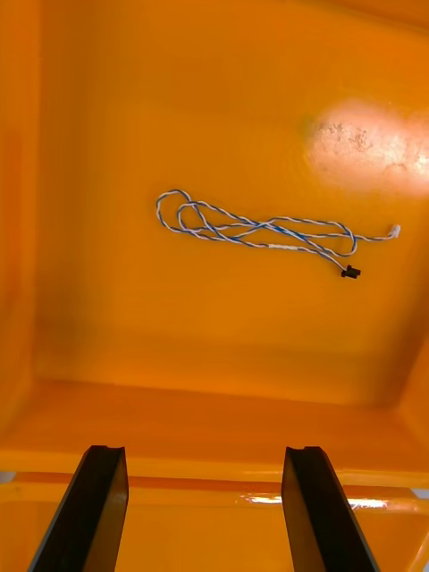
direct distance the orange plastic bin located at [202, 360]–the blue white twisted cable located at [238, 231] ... 0.102 meters
